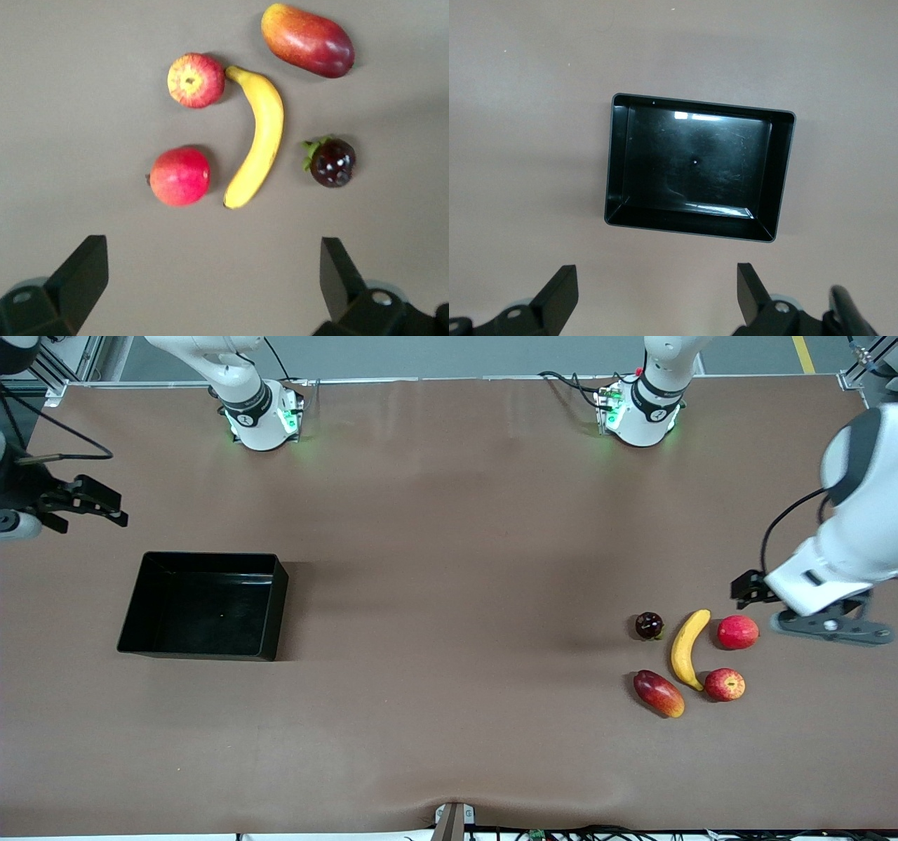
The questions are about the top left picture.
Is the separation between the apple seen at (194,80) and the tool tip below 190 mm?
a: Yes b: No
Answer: b: No
